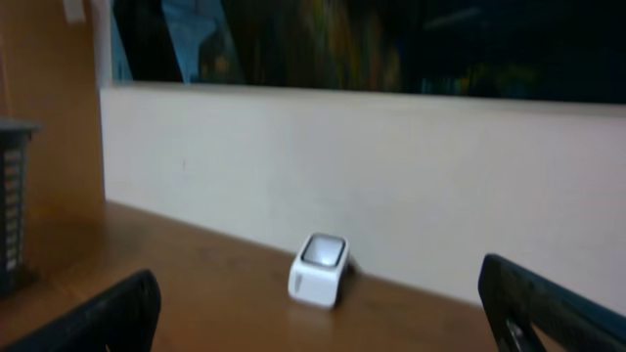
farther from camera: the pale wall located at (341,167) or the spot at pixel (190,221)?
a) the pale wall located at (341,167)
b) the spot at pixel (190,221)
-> b) the spot at pixel (190,221)
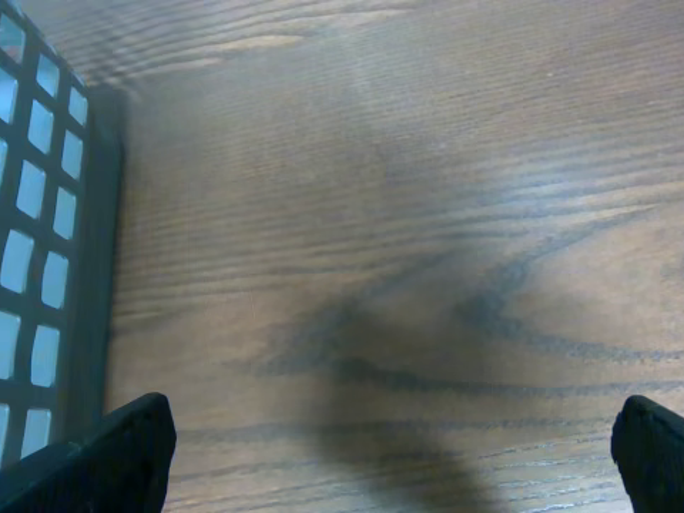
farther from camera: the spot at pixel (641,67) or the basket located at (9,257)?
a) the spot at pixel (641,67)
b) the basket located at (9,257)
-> a) the spot at pixel (641,67)
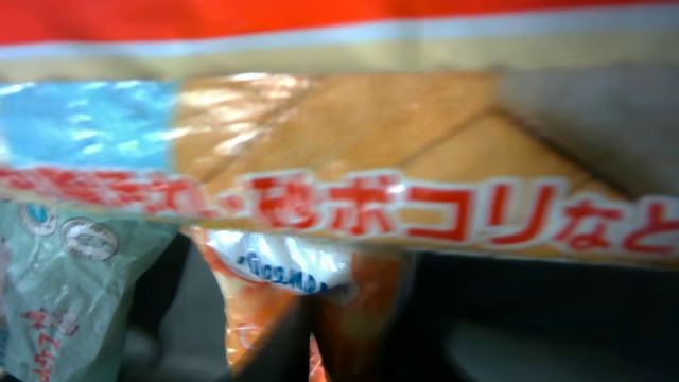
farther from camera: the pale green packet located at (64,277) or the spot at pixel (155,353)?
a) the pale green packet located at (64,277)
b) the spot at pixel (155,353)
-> b) the spot at pixel (155,353)
